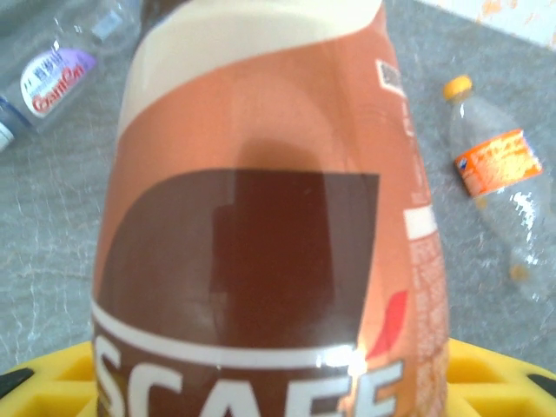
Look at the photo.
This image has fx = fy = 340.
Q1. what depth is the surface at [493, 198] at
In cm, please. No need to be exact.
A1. ~35 cm

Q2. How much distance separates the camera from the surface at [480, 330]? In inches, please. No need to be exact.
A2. ~14 in

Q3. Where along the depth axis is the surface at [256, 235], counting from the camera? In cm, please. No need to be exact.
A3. ~5 cm

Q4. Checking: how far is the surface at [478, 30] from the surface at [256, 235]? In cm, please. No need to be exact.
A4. ~61 cm

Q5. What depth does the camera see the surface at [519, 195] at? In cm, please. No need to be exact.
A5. ~34 cm

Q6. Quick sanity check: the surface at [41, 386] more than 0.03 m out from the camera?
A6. Yes

